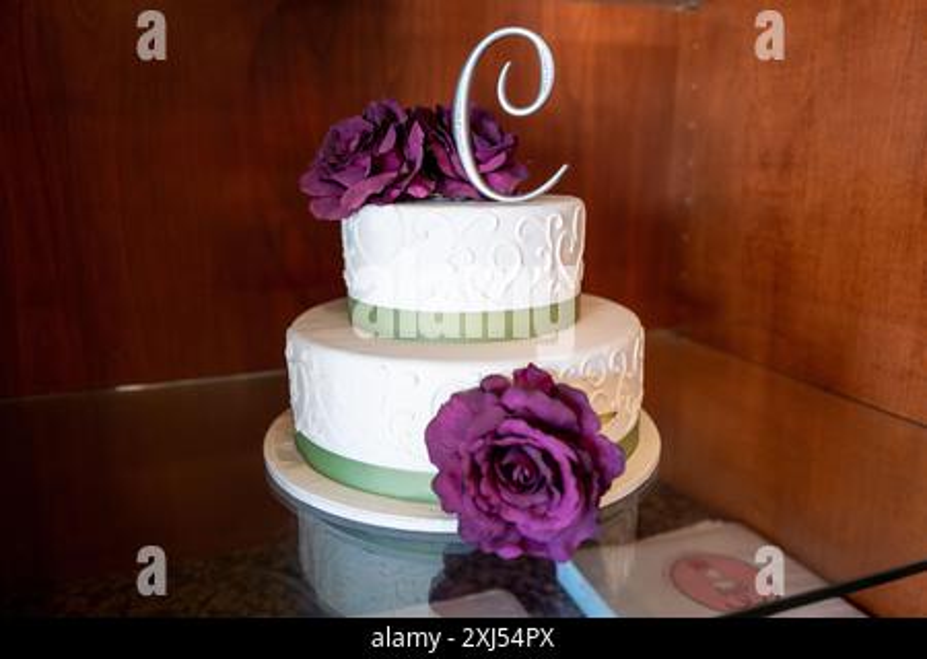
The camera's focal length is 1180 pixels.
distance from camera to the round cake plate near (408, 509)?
79.2 centimetres
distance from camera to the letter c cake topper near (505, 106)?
81.3 centimetres
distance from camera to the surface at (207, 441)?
95.9 centimetres
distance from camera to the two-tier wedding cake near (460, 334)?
81.9 centimetres
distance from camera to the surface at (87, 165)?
98.8 centimetres
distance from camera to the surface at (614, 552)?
79.1 centimetres
